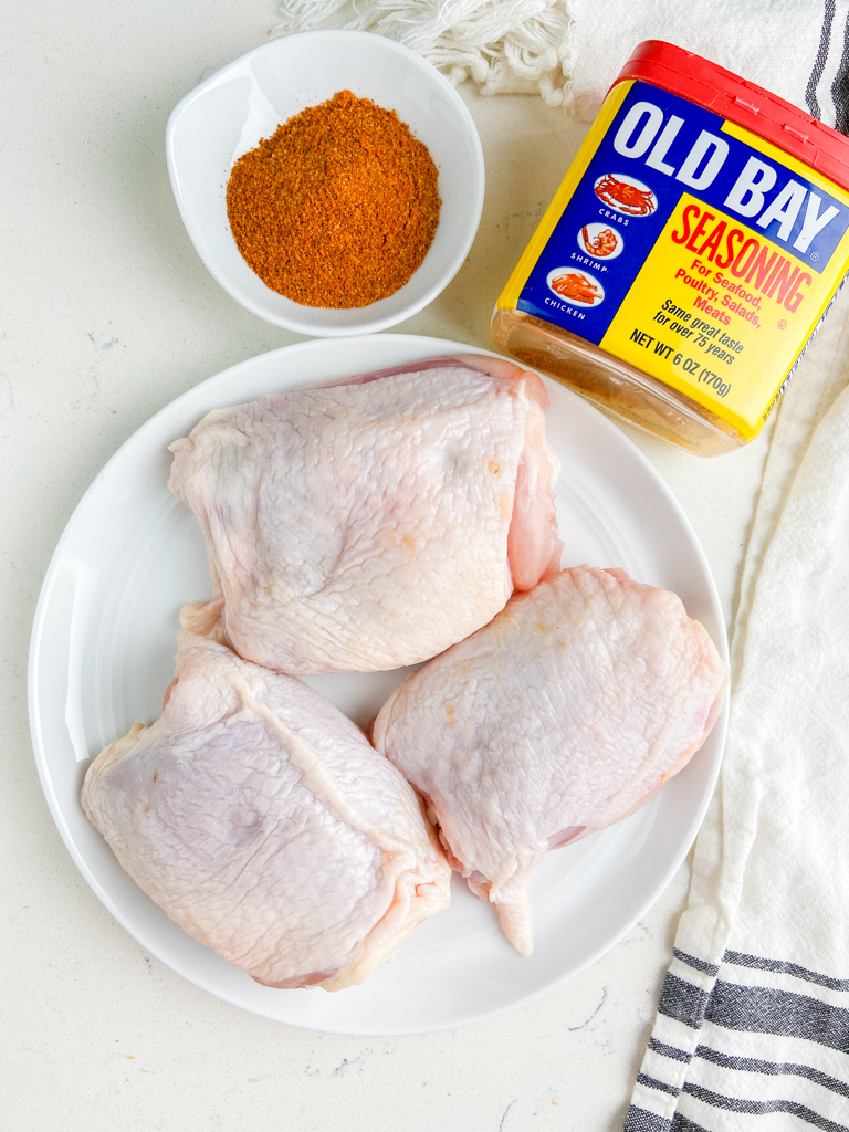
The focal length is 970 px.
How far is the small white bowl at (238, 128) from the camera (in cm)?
33.7
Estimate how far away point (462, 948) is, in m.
0.350
